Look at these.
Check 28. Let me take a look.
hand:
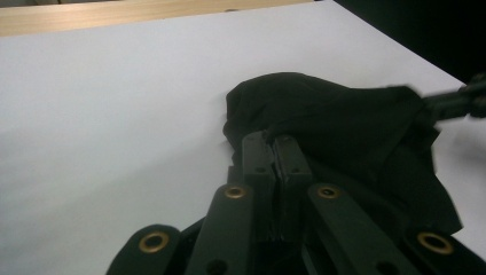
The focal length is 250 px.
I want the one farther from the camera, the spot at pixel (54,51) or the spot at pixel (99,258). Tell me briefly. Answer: The spot at pixel (54,51), I'd say.
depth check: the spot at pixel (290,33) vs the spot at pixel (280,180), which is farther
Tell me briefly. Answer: My answer is the spot at pixel (290,33).
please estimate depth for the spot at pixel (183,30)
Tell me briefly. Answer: Looks like 33.5 centimeters.
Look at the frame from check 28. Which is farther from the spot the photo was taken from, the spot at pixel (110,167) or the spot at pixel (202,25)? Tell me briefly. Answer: The spot at pixel (202,25) lies farther out.
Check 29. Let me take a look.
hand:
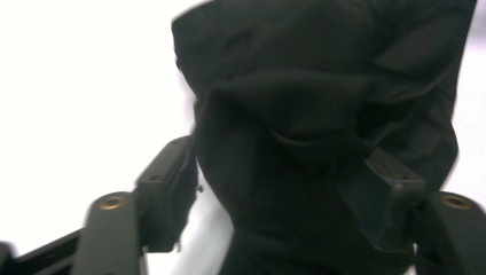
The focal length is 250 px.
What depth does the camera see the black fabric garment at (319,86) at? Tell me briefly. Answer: It's 8.5 centimeters away.
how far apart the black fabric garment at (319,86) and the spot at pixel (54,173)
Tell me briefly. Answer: Roughly 16.1 centimeters.
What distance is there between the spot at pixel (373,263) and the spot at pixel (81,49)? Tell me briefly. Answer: Straight line: 26.8 centimeters.
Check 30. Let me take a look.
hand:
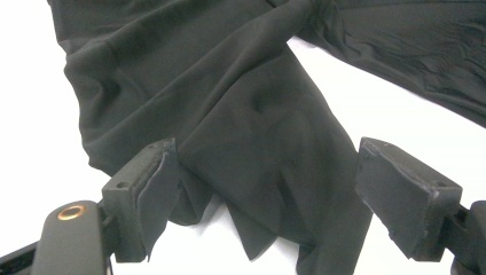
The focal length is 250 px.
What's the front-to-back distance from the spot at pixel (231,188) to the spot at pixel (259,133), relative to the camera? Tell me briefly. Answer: Close to 3.1 centimeters.
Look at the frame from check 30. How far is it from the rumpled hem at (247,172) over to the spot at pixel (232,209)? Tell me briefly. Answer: My estimate is 2.2 centimeters.
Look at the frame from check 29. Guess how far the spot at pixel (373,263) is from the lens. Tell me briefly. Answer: About 12.4 centimeters.
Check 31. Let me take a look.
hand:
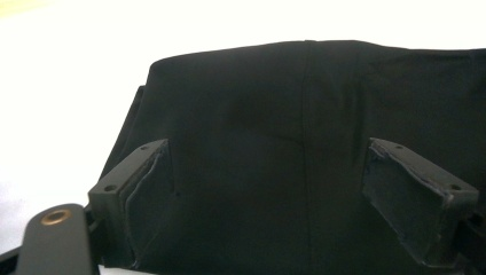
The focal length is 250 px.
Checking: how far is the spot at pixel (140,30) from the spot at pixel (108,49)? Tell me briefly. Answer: About 4.0 centimeters apart.
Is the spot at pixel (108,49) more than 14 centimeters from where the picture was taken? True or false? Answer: true
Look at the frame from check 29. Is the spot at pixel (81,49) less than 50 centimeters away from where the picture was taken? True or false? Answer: true
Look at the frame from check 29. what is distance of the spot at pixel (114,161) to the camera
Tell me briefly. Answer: Somewhere near 15.6 centimeters.
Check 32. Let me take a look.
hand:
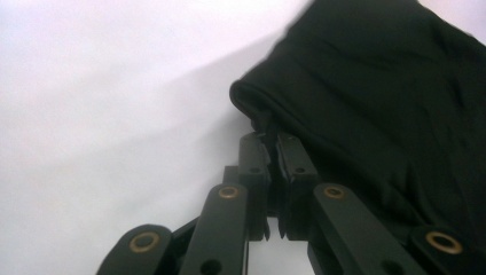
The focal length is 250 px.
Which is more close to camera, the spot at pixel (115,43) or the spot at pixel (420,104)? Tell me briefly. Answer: The nearer one is the spot at pixel (115,43).
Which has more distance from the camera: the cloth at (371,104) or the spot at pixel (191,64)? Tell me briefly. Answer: I'd go with the cloth at (371,104).
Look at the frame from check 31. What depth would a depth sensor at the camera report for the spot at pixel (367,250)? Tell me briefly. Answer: The spot at pixel (367,250) sits about 12.8 centimeters away.
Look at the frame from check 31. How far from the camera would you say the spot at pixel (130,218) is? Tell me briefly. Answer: The depth is 6.7 centimeters.
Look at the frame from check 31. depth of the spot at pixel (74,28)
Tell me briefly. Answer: The camera is 25.9 centimeters from the spot at pixel (74,28).
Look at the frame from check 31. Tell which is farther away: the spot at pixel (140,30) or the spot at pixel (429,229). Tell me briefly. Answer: The spot at pixel (140,30) is more distant.
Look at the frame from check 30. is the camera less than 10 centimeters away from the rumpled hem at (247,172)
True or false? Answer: false
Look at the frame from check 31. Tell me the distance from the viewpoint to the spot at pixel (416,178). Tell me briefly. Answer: Roughly 7.0 centimeters.
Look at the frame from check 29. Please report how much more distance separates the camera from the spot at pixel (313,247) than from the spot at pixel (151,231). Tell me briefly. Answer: Around 5.5 centimeters deeper.
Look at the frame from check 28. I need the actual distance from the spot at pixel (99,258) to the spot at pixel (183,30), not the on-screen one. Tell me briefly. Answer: Around 28.5 centimeters, point to point.
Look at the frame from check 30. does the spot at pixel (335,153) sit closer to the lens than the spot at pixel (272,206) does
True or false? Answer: false
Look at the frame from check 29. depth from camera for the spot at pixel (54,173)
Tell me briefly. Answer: 15.1 centimeters, roughly.
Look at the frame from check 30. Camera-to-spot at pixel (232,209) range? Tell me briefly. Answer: About 12.8 centimeters from the camera.
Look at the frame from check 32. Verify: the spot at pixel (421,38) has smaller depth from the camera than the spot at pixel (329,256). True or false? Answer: false
